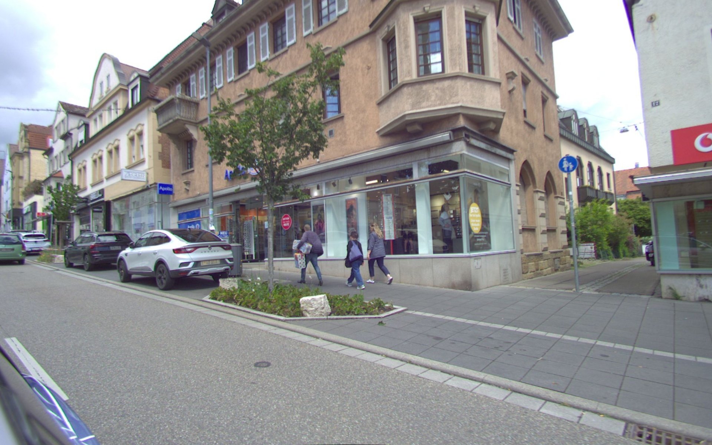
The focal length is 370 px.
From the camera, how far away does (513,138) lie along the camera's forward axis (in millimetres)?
11869

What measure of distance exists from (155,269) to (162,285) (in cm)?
57

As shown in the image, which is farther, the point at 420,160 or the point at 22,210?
the point at 22,210

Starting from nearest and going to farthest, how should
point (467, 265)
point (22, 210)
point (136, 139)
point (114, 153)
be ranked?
point (467, 265) < point (136, 139) < point (114, 153) < point (22, 210)

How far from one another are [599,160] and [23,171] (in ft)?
218

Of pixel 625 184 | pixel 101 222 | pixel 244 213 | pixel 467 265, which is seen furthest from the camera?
pixel 625 184

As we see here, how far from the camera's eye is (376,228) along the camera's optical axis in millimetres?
10037

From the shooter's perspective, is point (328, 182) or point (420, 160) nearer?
point (420, 160)

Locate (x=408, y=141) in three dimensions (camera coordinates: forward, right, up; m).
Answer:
(9.87, 1.56, 2.06)

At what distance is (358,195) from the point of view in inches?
468

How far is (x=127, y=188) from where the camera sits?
23.9 meters

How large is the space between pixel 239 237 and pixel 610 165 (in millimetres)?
36172

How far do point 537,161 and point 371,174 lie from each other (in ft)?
21.9

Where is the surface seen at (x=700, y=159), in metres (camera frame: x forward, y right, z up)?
(6.65, 6.29, 1.08)

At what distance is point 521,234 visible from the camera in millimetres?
11649

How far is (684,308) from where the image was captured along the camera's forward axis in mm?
6563

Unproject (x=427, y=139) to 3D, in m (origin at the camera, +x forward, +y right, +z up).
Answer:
(9.39, 1.95, 2.00)

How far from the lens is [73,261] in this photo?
611 inches

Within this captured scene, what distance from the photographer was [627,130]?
71.7 ft

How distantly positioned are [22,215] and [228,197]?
46.5m

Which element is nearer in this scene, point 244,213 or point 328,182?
point 328,182

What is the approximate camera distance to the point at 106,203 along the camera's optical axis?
26864mm

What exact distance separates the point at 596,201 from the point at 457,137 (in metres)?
21.3
